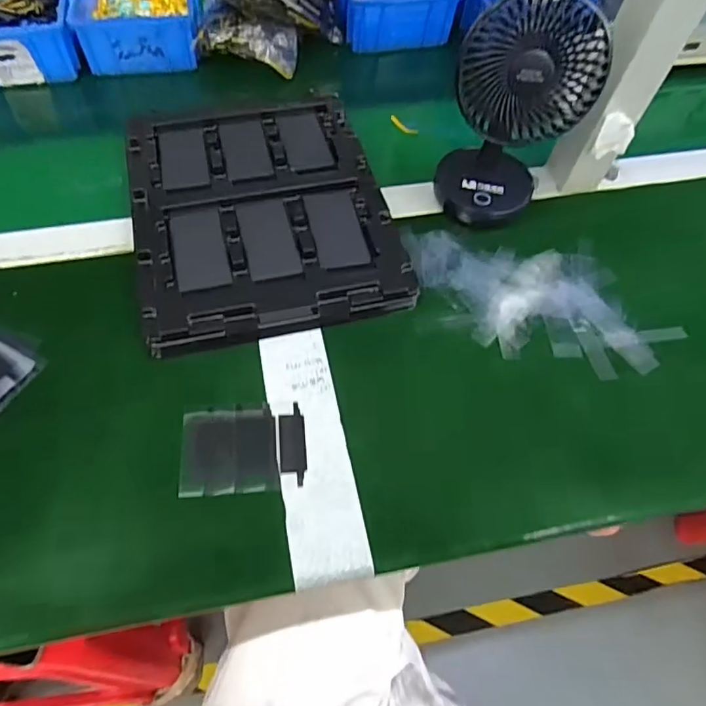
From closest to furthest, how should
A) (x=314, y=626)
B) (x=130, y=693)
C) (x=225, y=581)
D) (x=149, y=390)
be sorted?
(x=225, y=581), (x=149, y=390), (x=314, y=626), (x=130, y=693)

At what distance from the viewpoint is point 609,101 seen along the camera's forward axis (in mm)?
454

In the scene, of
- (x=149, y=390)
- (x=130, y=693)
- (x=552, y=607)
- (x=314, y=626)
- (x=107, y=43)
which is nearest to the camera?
(x=149, y=390)

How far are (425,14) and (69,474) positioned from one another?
63.0cm

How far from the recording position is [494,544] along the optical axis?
13.85 inches

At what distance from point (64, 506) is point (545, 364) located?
371 mm

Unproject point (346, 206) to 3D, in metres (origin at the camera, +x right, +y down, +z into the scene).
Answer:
(-0.007, -0.132, 0.471)

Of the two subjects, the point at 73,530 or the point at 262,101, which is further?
the point at 262,101

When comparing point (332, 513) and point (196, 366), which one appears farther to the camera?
point (196, 366)

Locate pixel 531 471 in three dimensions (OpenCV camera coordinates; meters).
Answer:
(0.124, 0.083, 0.376)

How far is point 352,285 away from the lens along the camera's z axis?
1.394ft

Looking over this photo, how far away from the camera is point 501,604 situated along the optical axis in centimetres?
105.3

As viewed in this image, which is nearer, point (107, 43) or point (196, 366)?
point (196, 366)

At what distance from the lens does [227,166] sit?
0.488 m

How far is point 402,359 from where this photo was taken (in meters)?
0.412

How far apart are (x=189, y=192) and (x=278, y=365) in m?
0.188

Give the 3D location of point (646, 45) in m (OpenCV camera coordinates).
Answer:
(0.221, -0.234, 0.416)

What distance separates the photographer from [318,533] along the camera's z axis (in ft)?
1.122

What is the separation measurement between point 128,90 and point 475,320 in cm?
50.5

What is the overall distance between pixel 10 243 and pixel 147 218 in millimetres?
133

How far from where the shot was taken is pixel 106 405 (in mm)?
378

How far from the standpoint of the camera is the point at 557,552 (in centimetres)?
116.8

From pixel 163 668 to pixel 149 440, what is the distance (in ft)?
2.094
